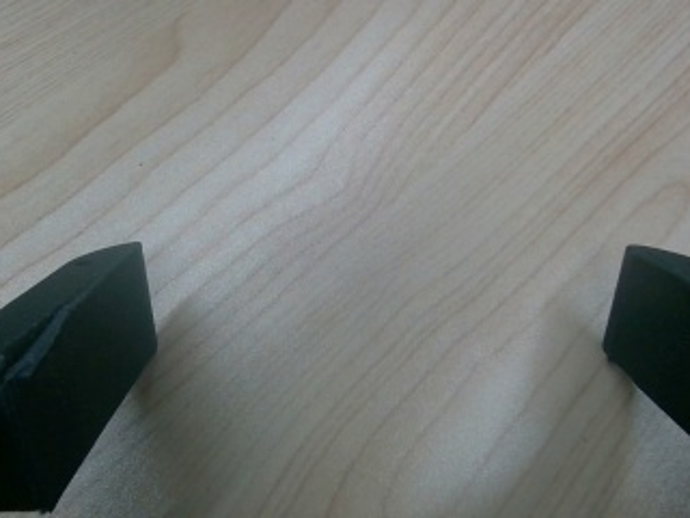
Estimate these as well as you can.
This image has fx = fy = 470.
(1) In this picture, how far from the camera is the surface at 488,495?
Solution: 105 millimeters.
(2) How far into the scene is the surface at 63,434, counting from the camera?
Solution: 66 millimeters.
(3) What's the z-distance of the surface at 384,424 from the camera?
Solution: 111 millimeters.
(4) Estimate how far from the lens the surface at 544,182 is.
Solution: 134 millimeters.
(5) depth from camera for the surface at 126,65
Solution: 145 millimeters.
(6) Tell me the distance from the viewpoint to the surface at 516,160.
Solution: 137 millimeters.
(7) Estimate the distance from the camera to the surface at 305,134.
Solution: 138 millimeters.
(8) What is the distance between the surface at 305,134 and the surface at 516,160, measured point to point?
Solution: 62 millimeters.
